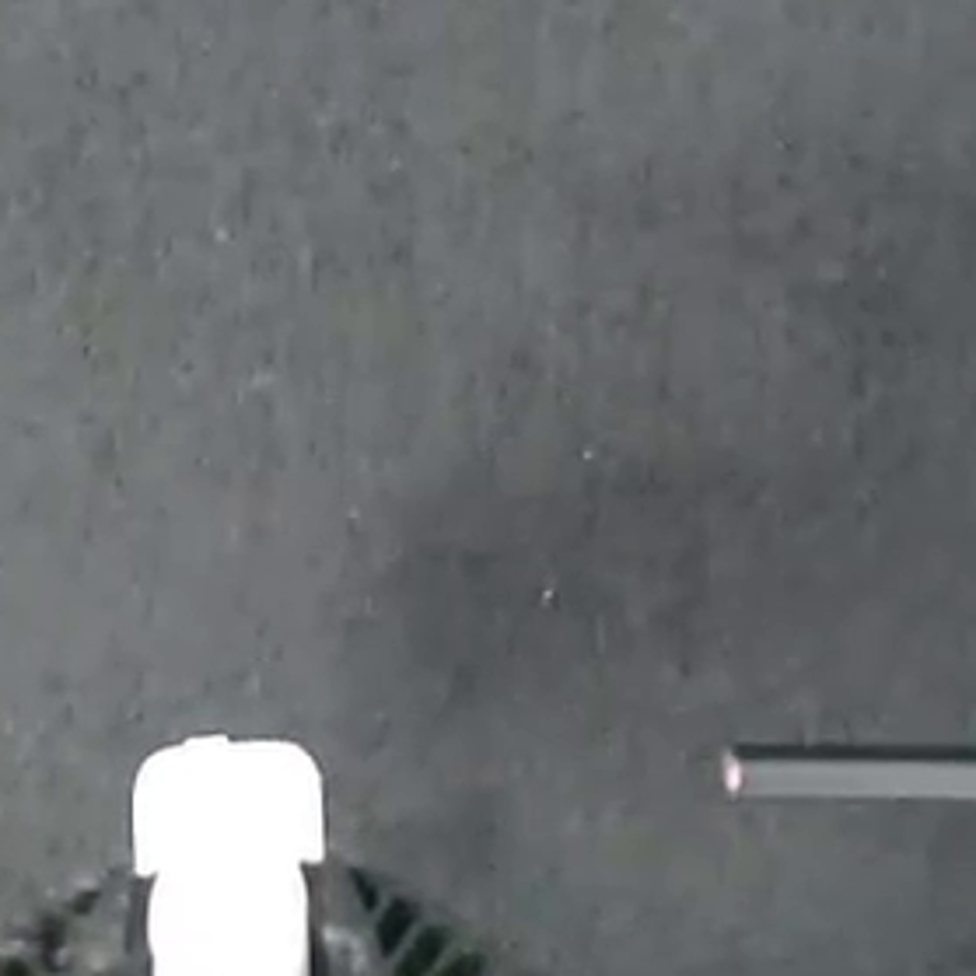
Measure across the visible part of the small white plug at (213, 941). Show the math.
Actual size ~ 1.2 cm
Edge pixels: (148, 941), (302, 941)
Size in the image = 302 - 148 = 154 px
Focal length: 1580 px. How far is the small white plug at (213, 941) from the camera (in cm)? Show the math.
Depth = focal length * actual size / size in the image = 1580 * 1.2 / 154 = 12.3 cm
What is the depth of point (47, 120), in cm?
14.9
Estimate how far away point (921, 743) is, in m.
0.17
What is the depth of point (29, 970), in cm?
11.0
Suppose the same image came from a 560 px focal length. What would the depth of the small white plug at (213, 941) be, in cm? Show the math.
Depth = focal length * actual size / size in the image = 560 * 1.2 / 154 = 4.4 cm
